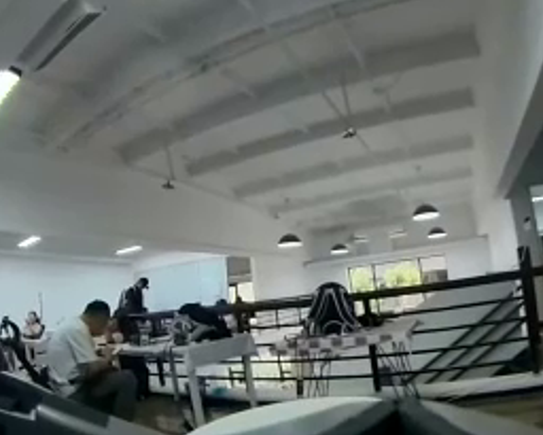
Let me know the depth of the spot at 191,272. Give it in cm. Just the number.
505.0
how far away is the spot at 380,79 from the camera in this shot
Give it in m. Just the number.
3.536
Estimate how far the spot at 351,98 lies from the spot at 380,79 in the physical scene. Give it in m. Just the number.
0.480
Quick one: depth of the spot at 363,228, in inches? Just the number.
189.6
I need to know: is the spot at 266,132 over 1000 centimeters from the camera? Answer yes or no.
No.
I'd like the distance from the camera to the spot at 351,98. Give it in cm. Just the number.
390.8
